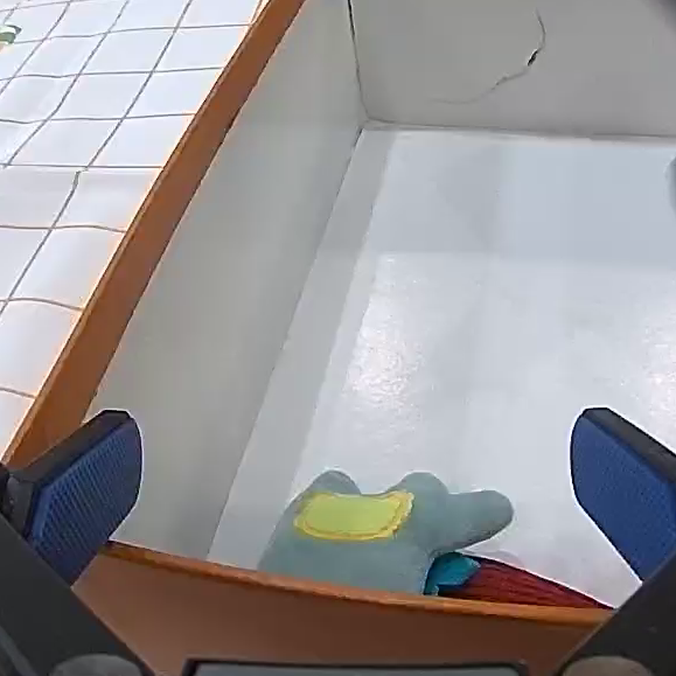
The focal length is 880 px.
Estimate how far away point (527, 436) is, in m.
0.284
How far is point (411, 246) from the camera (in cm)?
36.4
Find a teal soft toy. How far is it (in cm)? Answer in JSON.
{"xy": [380, 541], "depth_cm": 22.2}
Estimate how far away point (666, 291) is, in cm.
33.0
